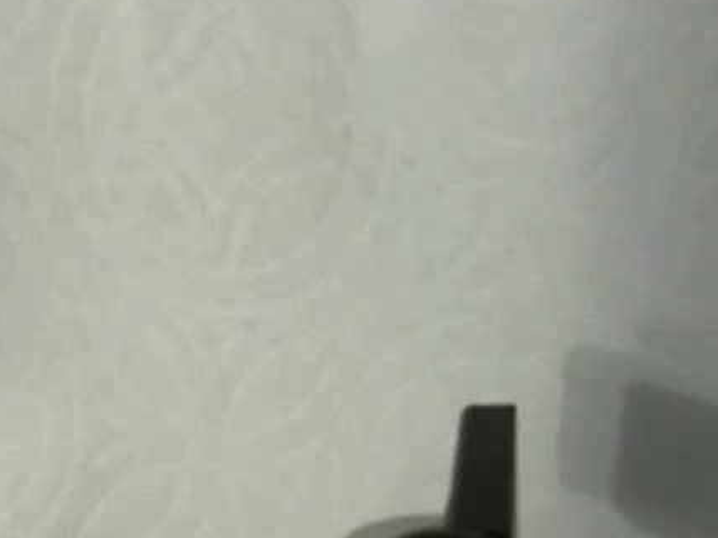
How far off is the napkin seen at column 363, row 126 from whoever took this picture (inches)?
Approximately 7 inches.

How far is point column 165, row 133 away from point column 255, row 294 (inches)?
Approximately 1 inch.

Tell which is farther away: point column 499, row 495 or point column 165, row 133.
Point column 165, row 133.

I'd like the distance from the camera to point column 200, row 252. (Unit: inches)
Approximately 8 inches.

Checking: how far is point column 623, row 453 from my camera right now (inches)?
Approximately 7 inches.

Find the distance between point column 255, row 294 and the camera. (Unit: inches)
Approximately 8 inches.

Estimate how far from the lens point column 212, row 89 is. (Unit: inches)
Approximately 8 inches.

